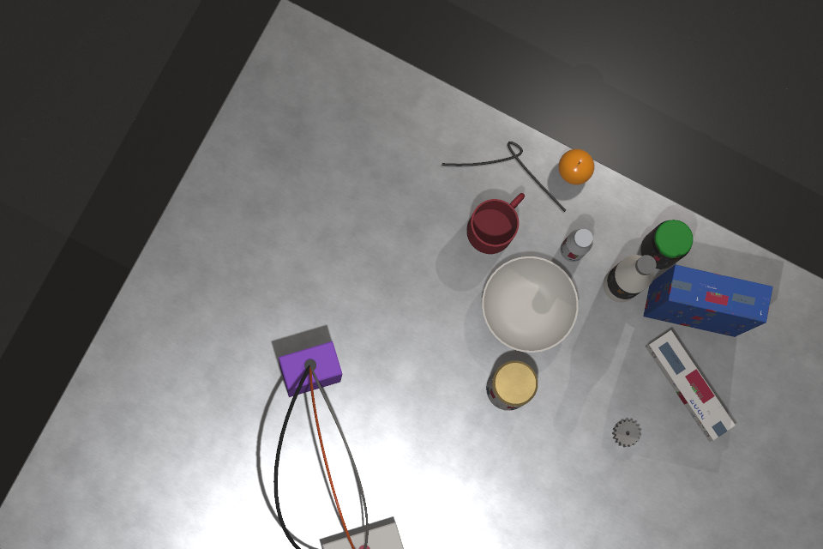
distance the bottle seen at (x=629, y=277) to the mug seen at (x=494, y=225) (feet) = 0.9
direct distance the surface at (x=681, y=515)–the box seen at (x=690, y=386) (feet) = 0.7
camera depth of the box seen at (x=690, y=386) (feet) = 9.7
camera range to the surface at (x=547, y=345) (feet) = 9.7
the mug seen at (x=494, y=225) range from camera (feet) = 9.8
